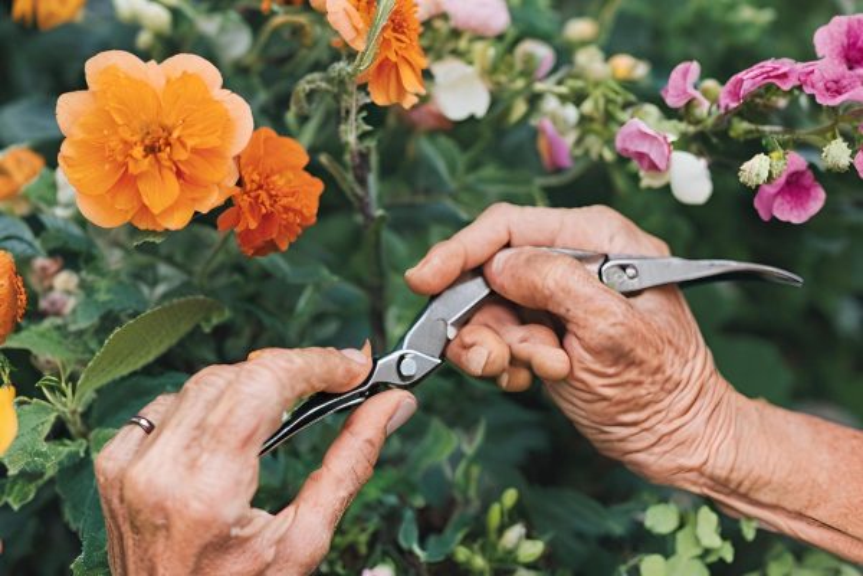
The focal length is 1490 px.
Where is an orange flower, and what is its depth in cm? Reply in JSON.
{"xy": [151, 140], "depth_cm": 53.0}
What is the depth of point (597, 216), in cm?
59.5
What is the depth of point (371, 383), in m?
0.55
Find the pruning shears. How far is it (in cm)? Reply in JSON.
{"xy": [476, 291], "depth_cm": 57.9}
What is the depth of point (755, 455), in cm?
58.2
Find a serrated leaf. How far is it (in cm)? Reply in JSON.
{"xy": [143, 342], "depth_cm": 56.7}
